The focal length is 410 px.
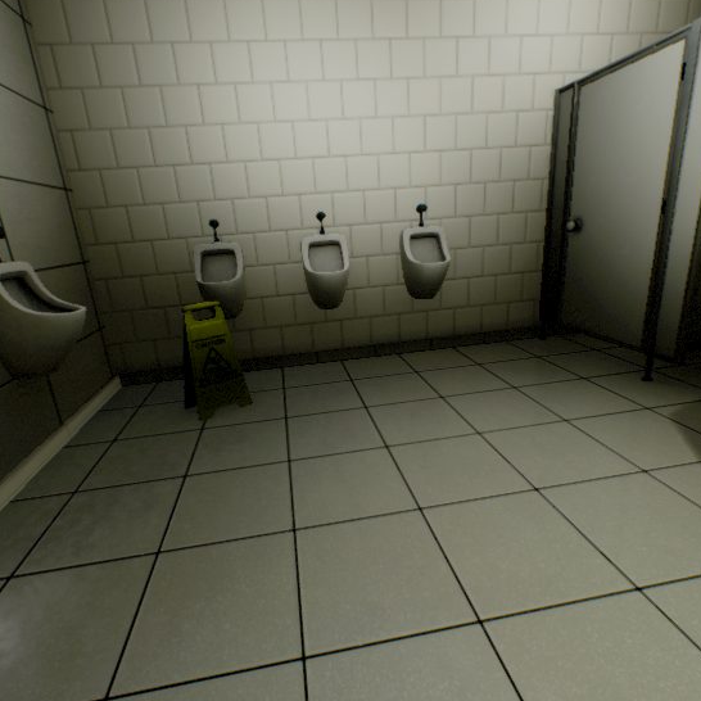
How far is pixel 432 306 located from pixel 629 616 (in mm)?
2638

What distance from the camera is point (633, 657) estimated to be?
1.06 meters

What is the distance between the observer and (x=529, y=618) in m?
1.18

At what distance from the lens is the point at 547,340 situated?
3691 mm

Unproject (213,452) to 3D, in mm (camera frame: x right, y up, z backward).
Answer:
(-730, -542, -2159)

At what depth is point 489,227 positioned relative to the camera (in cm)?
345

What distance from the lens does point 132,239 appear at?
298 cm

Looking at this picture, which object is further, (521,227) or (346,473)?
(521,227)

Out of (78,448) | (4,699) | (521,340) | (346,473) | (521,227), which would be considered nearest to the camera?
(4,699)

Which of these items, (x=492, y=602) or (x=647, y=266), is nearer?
(x=492, y=602)

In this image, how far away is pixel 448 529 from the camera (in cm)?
153

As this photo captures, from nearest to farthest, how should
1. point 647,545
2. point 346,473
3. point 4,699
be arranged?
point 4,699
point 647,545
point 346,473

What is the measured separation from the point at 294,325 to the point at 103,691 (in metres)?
2.59

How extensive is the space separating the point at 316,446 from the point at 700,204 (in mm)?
2408

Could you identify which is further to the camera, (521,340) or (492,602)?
(521,340)

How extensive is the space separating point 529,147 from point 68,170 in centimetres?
344

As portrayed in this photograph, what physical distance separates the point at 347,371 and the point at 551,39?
2940 millimetres

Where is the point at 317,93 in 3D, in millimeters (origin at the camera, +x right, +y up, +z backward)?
(-241, 1848, -2949)

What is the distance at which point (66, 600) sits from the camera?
1.31 meters

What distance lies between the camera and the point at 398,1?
2888 mm

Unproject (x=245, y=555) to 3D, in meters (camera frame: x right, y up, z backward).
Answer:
(-0.38, -0.73, -1.45)

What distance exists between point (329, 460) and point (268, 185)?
2.11 metres

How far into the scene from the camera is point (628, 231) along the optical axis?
271 centimetres
